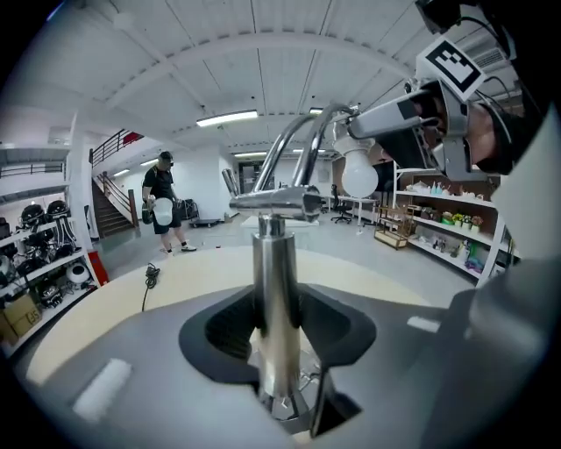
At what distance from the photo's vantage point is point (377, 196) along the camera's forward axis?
10.538 feet

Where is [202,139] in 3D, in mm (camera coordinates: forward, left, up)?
(3525, 2397, 2650)

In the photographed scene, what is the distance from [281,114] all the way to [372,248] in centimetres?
355.0

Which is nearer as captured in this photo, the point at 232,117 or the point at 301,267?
the point at 301,267

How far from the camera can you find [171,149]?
3592 mm

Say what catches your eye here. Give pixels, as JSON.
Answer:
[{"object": "smooth chrome post", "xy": [276, 290]}]

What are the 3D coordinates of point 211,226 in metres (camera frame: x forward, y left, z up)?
(4.066, 2.117, -0.167)

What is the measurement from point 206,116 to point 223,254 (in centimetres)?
347.3

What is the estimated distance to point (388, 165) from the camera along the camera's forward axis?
243.2cm

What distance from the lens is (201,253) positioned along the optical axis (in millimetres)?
561

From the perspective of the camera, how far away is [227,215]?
15.207ft

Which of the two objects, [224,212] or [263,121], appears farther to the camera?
[224,212]

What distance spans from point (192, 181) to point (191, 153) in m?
1.067

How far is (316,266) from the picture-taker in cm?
42.5

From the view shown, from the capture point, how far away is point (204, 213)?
4.444 meters

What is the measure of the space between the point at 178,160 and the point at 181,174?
0.567 meters

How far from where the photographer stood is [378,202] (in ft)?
10.345

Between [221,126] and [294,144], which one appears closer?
[221,126]
